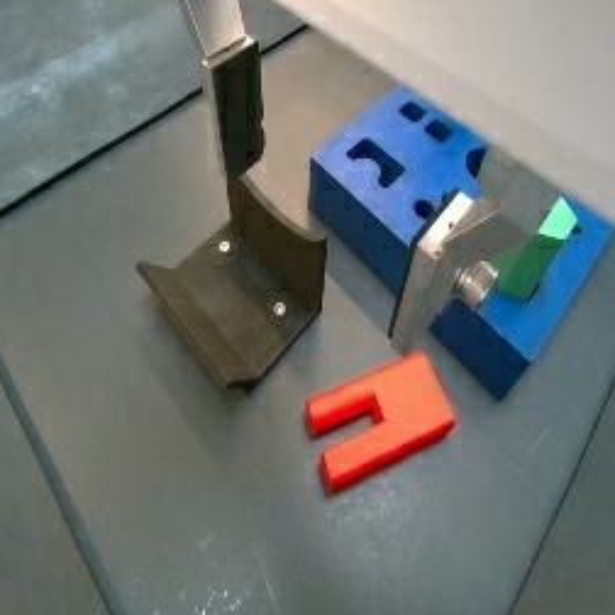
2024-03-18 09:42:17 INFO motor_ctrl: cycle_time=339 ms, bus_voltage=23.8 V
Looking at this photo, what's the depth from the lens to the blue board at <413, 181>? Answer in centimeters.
35.0 cm
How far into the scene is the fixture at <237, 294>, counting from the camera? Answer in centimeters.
34.1 cm
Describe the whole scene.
A grey work surface holds a blue block with shaped cutouts, a dark angled holder fastened with two screws, and a red U-shaped piece. A green piece sits in or against the blue block. Metal gripper fingers reach in from the top of the view.
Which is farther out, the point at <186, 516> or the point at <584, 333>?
The point at <584, 333>
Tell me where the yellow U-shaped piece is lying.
The U-shaped piece is red, not yellow, and it lies on the grey surface in front of the blue block.
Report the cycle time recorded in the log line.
The recorded cycle time is 339 ms.
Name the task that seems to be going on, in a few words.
Inserting shaped pieces into matching slots.
